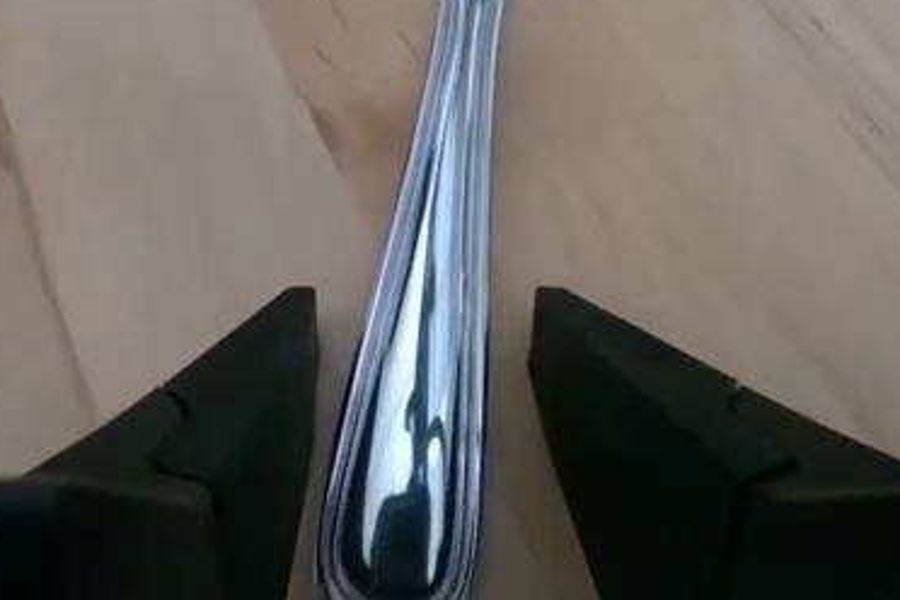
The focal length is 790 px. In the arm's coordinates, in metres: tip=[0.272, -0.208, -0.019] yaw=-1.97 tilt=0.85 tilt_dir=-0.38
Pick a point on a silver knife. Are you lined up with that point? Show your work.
Silver knife: pixel (439, 257)
Going straight down, the gripper lands at: (429, 330)
Error right in the image: about 0.001 m
Error up in the image: about 0.007 m
Image right, in the arm's axes = (cos(yaw), sin(yaw)) = (cos(-1.97), sin(-1.97)) = (-0.389, -0.921)
Image up, in the arm's axes = (-sin(yaw), cos(yaw)) = (0.921, -0.389)
Move = error right * image right + error up * image up = 0.001 * (-0.389, -0.921) + 0.007 * (0.921, -0.389) = (0.006, -0.004) m
Target = tip + move = (0.272, -0.208) + (0.006, -0.004) = (0.278, -0.212) m
Distance to move = sqrt(0.006^2 + (-0.004)^2) = 0.007 m
Lined up (within 0.02 m)? 0.007 < 0.02, so yes
